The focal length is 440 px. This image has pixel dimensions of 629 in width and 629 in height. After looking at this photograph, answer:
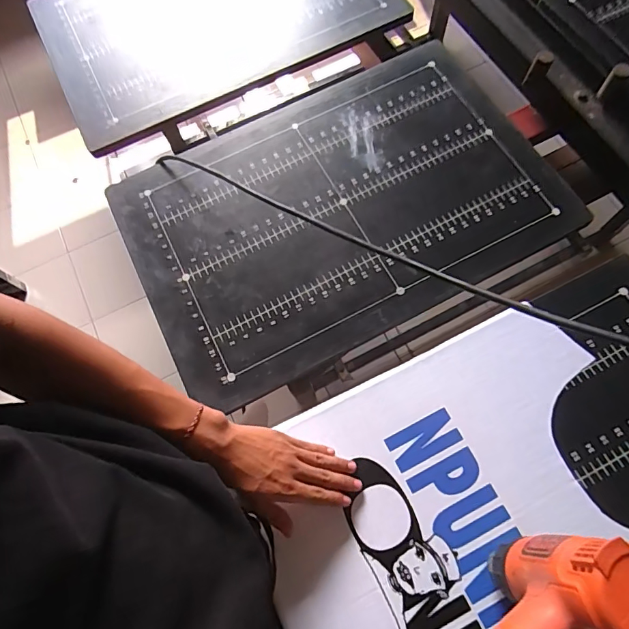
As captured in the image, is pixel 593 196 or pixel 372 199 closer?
pixel 372 199

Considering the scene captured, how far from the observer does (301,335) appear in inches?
22.79

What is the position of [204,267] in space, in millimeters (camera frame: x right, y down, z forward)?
(-157, -67, 621)

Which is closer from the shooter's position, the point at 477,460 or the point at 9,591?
the point at 9,591

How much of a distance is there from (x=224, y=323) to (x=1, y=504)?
39.5 centimetres

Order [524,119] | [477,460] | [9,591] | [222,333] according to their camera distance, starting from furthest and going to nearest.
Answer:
[524,119] > [222,333] > [477,460] > [9,591]

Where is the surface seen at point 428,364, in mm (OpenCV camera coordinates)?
(145, 63, 552)

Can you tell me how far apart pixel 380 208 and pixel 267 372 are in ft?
0.947

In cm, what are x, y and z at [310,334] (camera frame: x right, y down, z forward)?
(-0.5, 2.7, 57.9)

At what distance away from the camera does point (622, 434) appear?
51.2cm

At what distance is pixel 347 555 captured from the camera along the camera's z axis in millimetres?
486

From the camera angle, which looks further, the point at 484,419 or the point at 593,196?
the point at 593,196

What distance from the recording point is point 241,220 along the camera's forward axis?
2.093 ft

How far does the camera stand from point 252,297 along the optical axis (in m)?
0.596

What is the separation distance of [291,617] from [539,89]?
0.804m

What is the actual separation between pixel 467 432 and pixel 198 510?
0.327m

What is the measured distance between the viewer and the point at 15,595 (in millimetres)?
185

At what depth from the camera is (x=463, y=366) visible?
0.549 meters

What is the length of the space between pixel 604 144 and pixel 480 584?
25.96 inches

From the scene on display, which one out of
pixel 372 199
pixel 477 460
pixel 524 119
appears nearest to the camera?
pixel 477 460

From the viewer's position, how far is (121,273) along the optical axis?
1.854 meters

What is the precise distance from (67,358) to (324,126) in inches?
20.46

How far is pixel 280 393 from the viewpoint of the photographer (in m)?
0.686
